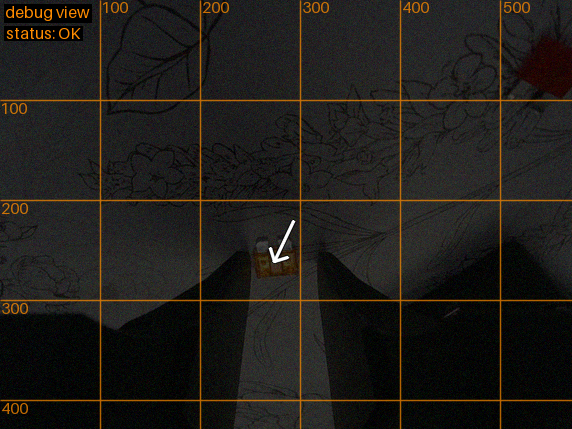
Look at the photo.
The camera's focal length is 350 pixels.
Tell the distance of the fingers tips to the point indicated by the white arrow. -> 0.3 centimeters
